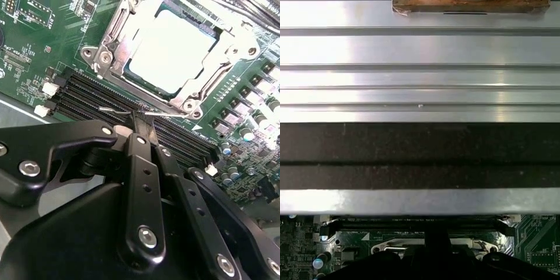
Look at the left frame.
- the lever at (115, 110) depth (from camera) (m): 0.18
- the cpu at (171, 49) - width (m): 0.04
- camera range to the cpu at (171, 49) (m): 0.15
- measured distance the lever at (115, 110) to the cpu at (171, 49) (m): 0.06
